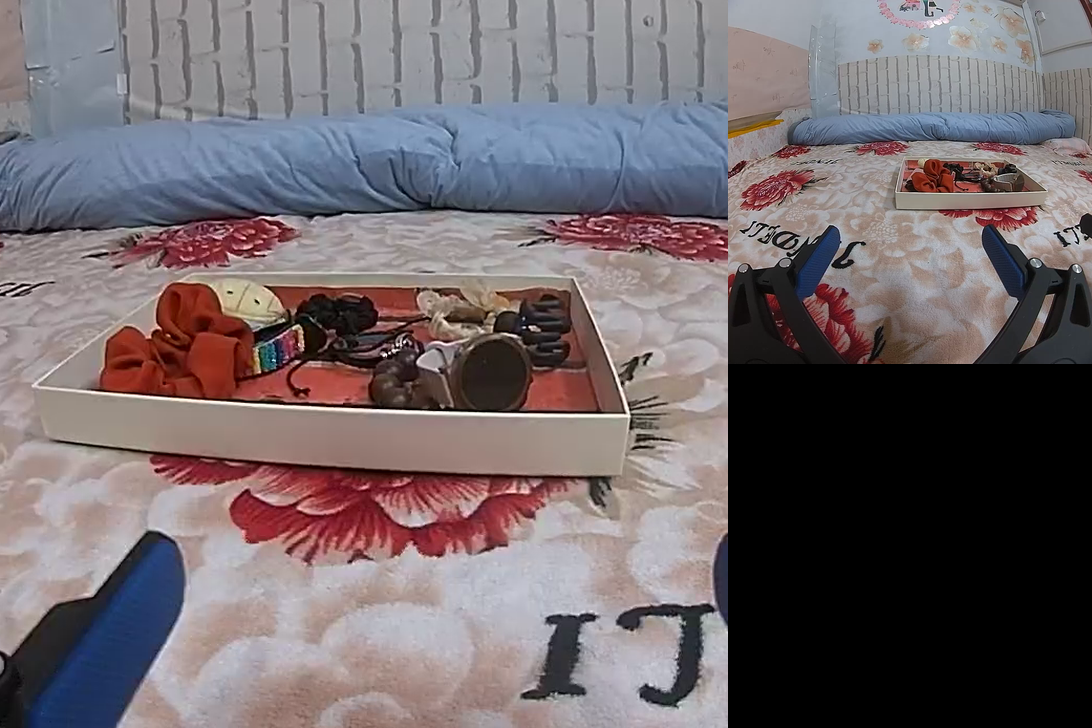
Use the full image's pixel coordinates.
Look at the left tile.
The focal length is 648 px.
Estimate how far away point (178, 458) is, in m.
0.325
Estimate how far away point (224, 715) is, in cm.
17.3
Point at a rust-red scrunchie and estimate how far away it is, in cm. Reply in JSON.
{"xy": [177, 347], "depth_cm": 36.1}
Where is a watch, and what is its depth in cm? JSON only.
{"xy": [492, 374], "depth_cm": 33.1}
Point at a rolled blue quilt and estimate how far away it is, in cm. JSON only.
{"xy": [476, 159], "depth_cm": 90.8}
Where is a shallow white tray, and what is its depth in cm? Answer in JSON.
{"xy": [329, 436], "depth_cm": 30.9}
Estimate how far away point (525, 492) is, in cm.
30.4
